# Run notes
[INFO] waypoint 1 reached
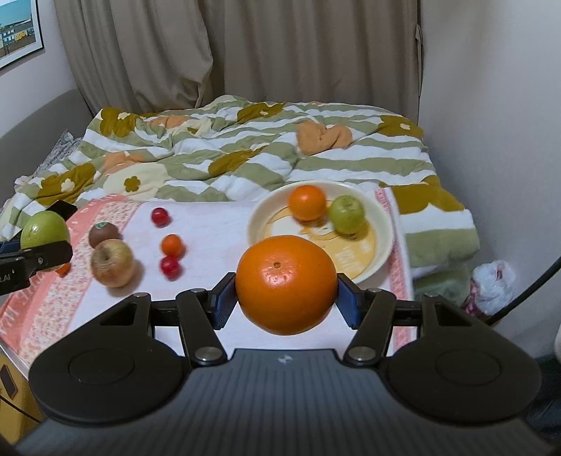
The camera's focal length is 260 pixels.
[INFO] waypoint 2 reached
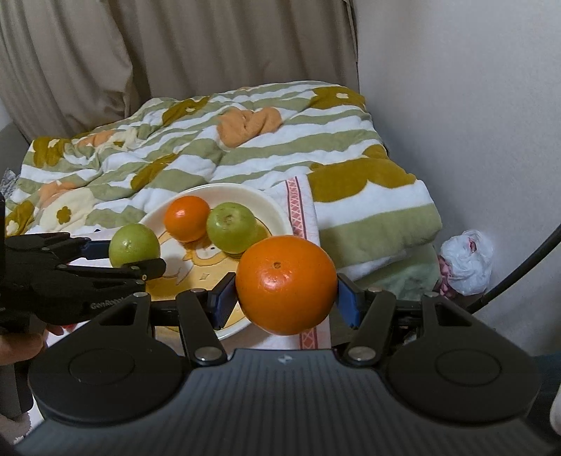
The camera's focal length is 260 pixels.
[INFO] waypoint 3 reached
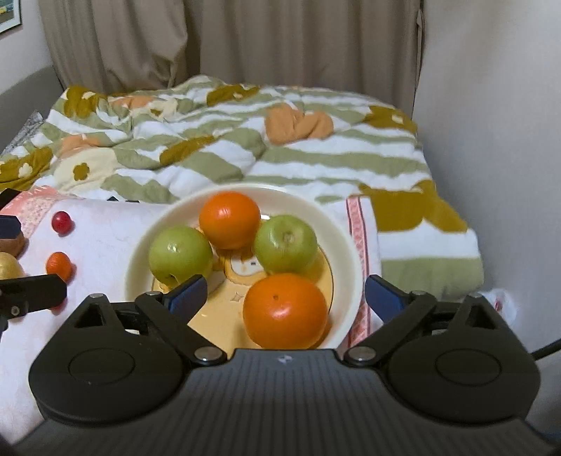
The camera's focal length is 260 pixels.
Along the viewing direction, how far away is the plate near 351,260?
20.5cm
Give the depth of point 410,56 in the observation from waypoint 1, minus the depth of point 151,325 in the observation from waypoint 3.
95.3cm
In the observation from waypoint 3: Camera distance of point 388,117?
86.1cm
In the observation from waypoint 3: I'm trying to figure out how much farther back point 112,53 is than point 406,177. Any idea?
37.9cm
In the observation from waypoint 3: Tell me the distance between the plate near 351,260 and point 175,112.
98.4cm
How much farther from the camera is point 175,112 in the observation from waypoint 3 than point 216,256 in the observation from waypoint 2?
65.1cm
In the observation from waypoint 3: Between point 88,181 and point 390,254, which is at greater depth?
point 88,181
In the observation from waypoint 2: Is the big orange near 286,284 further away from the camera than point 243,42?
nope
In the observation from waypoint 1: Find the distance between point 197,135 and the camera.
109.5cm
